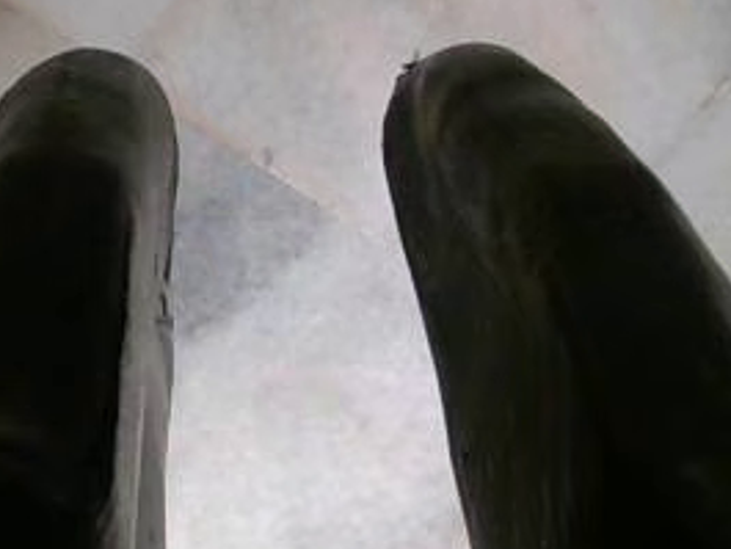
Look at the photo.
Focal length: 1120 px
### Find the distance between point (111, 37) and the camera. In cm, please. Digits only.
59.7

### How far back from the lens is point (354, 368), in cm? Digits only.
66.0

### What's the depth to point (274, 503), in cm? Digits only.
66.5

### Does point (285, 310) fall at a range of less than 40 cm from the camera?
Nope.

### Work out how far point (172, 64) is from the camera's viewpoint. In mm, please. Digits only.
606

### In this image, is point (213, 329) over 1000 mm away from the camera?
Nope.

